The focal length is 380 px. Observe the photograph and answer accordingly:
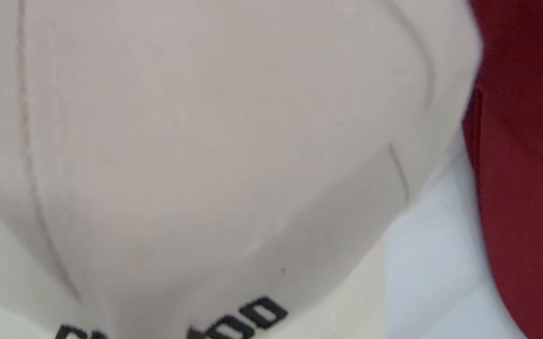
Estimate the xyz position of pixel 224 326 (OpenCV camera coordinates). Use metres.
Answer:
(-0.013, 0.037, 0.099)

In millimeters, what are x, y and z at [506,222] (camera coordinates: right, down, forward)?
(105, 22, 217)

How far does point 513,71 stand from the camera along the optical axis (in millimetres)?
186

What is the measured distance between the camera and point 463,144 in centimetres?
22.4

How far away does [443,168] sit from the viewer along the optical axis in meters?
0.222

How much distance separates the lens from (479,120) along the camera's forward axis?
0.697 feet

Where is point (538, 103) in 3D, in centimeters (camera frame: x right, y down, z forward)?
(10.3, -2.6, 18.6)

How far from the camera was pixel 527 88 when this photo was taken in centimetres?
18.6

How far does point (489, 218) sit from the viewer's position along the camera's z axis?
0.219 metres

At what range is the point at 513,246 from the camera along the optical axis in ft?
0.716

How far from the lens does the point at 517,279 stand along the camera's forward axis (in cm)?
22.2

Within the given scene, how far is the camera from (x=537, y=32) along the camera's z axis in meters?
0.174
